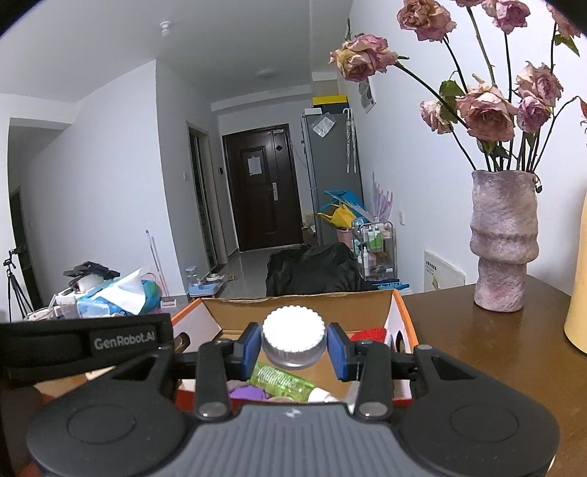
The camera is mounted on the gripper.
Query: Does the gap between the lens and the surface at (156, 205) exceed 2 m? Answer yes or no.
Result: Yes
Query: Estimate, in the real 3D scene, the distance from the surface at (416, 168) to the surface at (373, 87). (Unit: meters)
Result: 0.88 m
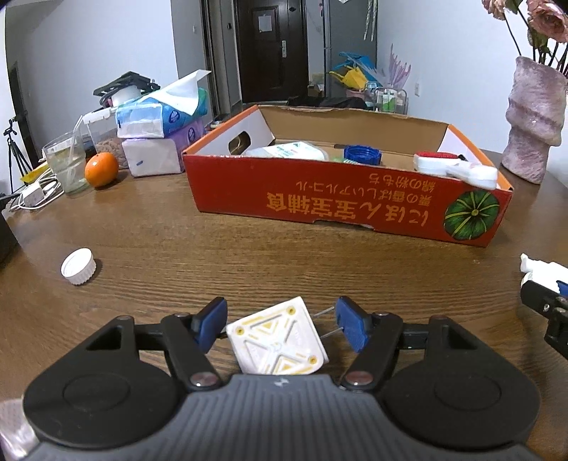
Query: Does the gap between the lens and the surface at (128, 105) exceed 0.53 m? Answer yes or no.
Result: No
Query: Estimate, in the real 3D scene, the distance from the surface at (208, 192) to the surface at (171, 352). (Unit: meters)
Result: 0.21 m
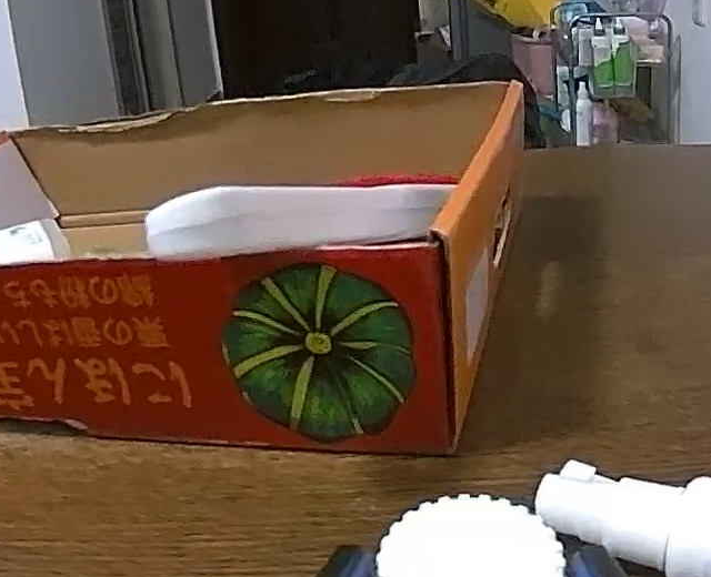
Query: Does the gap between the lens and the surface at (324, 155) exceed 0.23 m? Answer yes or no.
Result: Yes
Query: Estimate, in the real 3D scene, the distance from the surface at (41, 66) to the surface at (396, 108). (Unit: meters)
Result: 2.69 m
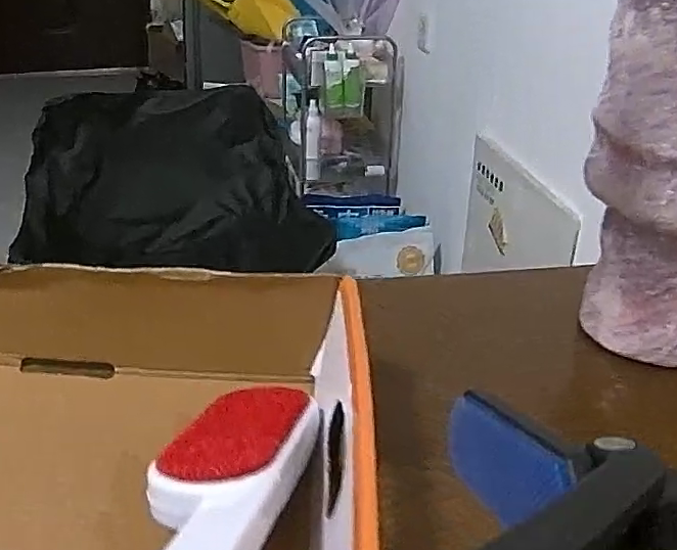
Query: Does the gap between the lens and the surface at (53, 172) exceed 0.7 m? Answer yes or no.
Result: Yes
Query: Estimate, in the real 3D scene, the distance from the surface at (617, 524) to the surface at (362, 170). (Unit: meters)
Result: 1.97 m
